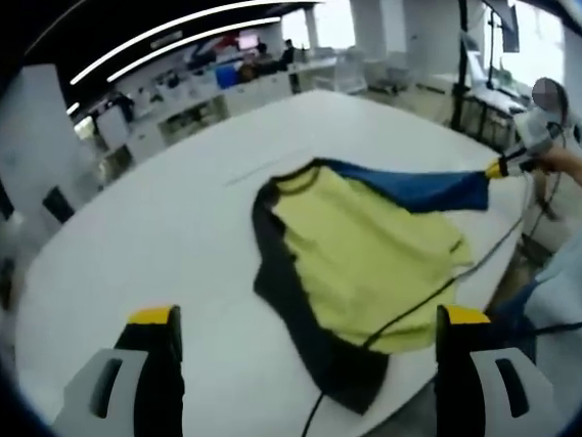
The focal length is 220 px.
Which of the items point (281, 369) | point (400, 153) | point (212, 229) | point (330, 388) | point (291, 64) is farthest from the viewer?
point (291, 64)

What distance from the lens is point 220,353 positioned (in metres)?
0.25

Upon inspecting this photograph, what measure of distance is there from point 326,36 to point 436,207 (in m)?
5.56

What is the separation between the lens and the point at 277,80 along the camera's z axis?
2133 mm

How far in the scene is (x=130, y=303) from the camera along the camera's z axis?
0.33 m

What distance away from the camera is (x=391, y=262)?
0.973 ft

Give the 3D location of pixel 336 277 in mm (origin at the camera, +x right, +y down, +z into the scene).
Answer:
(63, 84, 295)

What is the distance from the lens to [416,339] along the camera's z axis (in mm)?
210

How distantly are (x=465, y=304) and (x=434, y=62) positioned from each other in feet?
16.20

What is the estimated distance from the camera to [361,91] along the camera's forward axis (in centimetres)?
217.4

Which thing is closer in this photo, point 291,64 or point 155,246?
point 155,246

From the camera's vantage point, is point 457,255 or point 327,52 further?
point 327,52

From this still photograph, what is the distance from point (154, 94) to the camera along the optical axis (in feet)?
13.50

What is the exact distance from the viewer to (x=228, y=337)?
268 millimetres

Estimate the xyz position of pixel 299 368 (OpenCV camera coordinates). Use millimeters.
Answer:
(7, 186, 223)

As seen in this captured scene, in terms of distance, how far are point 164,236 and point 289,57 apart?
4.59 meters

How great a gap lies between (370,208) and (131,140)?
7.806 feet

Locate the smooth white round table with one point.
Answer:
(176,212)
